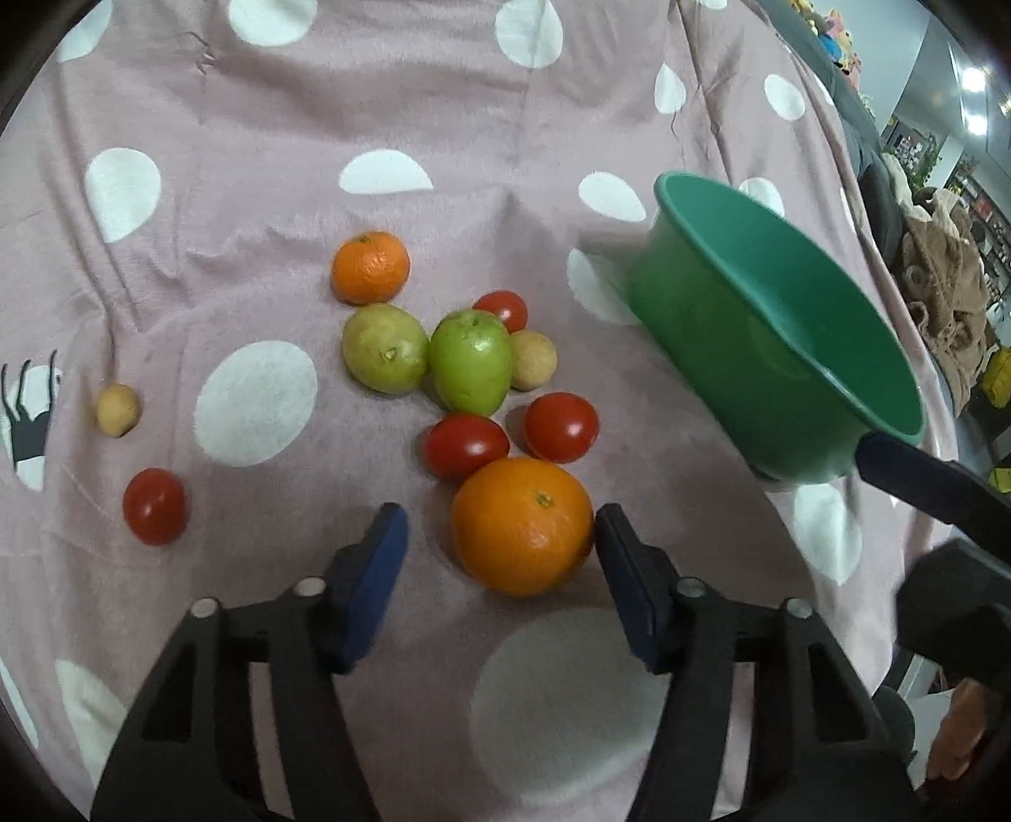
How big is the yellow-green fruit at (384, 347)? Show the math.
Actual size ≈ 3.7 cm
Endpoints: (382, 393), (386, 303)
Size in the image = sqrt((386 - 382)^2 + (393 - 303)^2) = 90 px
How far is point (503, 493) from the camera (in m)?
0.109
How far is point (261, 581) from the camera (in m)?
0.112
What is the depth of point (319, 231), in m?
0.187
